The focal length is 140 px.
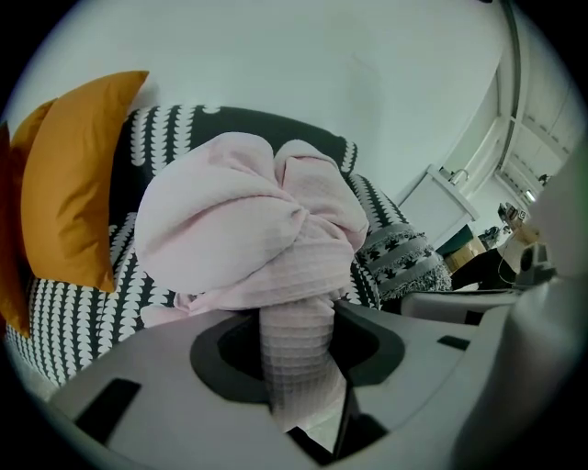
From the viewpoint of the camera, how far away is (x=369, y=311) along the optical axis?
0.217ft

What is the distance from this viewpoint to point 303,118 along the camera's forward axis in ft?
1.232

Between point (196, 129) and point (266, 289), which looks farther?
point (196, 129)

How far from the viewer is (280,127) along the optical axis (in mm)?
342

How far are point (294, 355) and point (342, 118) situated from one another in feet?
2.016

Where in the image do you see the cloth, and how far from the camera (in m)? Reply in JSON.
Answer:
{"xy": [296, 345], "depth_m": 0.063}

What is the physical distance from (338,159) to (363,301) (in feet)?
1.543

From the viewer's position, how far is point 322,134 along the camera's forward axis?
0.399m

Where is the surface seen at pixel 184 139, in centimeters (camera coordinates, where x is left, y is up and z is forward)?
(27.7, 23.5, 24.8)

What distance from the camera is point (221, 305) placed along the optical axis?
6.6cm

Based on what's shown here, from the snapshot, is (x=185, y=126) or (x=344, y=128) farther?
(x=344, y=128)

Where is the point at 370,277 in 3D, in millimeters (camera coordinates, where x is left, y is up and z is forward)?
(-229, -137, 382)

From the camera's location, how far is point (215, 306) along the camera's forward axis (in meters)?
0.066

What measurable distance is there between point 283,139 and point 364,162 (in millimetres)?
433

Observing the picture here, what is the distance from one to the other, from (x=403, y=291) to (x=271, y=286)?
15.79 inches

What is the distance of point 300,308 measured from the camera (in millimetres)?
64

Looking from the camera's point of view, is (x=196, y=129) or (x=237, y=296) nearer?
(x=237, y=296)

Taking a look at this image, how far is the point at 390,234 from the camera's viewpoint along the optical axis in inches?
13.51
